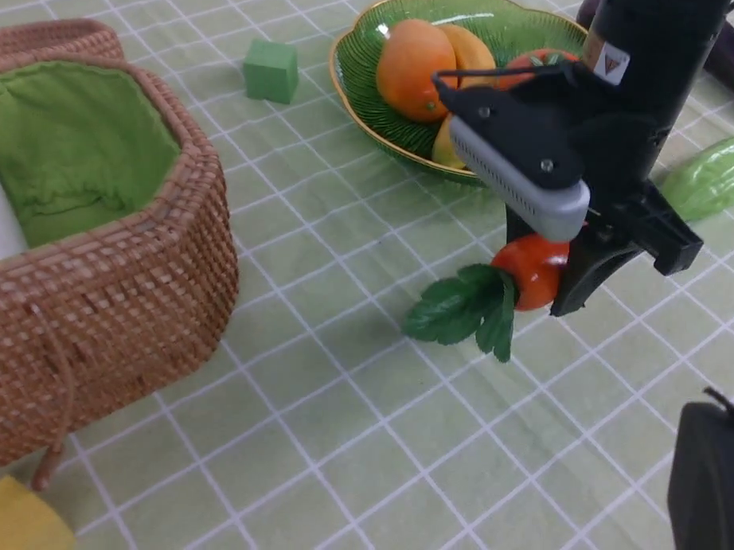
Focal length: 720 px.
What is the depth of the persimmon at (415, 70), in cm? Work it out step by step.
Physical span ≈ 8.2 cm
Edges: (407, 117), (424, 20)
Span in pixels = √((424 − 407)² + (117 − 20)²) = 98 px
Depth = focal length × physical span / span in pixels = 720 × 8.2 / 98 = 60.2 cm
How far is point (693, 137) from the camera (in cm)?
67.5
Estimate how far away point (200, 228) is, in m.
0.364
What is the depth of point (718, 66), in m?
0.718
